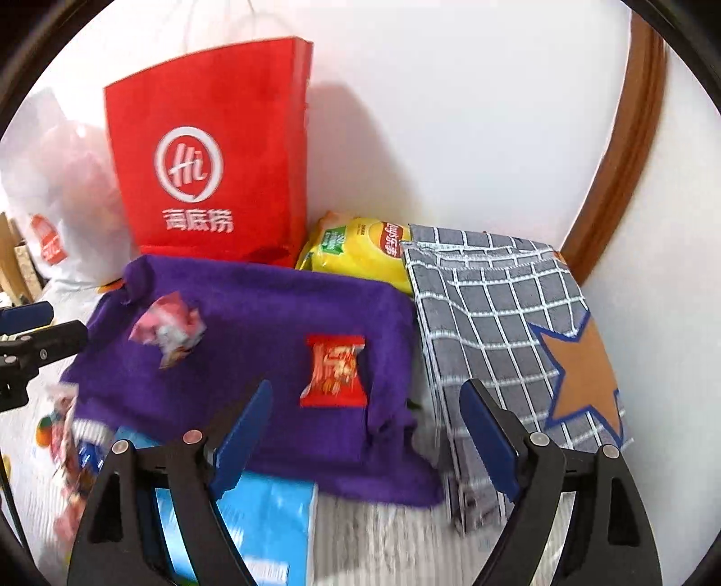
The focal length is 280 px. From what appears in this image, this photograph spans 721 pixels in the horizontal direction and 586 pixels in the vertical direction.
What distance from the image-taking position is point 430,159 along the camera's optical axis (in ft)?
1.088

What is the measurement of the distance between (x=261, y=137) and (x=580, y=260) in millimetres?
528

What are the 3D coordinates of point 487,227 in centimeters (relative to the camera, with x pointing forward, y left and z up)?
(40.7, -19.7, 12.8)

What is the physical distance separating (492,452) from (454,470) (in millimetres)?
131

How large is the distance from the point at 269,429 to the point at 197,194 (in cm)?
23.8

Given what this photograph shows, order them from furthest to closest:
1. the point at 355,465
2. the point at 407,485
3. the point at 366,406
the point at 366,406 > the point at 355,465 > the point at 407,485

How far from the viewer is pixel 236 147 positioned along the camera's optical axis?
197 mm

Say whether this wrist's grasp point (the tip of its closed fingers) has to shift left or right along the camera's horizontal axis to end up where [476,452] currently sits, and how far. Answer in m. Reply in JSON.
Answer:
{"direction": "right", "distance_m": 0.082}

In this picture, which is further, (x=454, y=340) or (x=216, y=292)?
(x=216, y=292)

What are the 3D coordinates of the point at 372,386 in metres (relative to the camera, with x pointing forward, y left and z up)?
(0.237, -0.006, -0.069)

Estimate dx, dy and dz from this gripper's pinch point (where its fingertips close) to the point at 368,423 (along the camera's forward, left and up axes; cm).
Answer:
(8.4, -0.1, -5.9)

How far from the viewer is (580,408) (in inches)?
8.87

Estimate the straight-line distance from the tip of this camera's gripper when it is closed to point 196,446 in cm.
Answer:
8.4

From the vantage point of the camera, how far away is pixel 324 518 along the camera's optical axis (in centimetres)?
16.6

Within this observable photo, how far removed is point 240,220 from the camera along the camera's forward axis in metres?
0.254

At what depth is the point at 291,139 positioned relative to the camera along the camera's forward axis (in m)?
0.200

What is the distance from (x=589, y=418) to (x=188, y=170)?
496 mm

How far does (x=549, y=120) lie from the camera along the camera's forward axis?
266 mm

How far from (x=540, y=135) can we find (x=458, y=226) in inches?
8.02

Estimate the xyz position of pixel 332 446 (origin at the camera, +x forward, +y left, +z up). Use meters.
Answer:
(0.204, 0.027, -0.113)

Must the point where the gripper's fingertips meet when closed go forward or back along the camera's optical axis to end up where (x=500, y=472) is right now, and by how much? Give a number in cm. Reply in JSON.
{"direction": "back", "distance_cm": 6.3}

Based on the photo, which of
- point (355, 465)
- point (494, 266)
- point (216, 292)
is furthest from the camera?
point (494, 266)

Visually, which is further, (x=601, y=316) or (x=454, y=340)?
(x=601, y=316)

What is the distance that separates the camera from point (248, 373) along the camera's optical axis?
0.238 metres

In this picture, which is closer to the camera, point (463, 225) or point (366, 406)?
point (366, 406)

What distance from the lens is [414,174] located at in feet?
1.140

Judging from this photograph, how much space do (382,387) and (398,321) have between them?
0.071 metres
